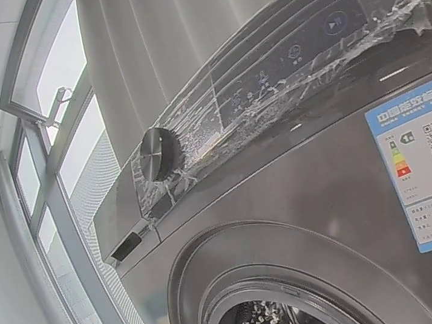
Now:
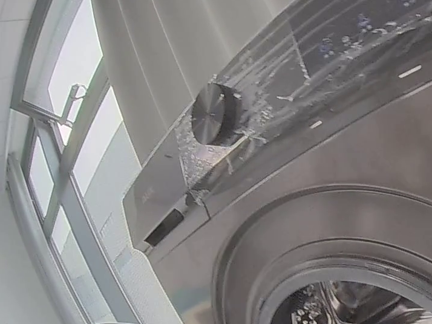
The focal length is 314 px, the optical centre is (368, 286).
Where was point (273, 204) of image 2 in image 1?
[208, 233]
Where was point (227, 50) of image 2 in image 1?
[200, 63]
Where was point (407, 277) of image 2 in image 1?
[318, 300]
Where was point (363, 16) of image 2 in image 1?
[263, 74]
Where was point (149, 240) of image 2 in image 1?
[115, 256]
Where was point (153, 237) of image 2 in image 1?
[118, 253]
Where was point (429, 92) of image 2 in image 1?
[318, 142]
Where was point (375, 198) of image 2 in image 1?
[284, 232]
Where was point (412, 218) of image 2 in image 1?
[315, 250]
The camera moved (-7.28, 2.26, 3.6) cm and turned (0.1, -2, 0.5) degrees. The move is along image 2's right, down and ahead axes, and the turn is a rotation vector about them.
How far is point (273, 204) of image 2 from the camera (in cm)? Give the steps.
In image 1: (208, 233)
Lens distortion: too large to triangulate
Depth ≈ 28.8 cm
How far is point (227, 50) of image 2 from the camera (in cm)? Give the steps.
In image 1: (200, 63)
Lens distortion: too large to triangulate
Depth ≈ 73.6 cm
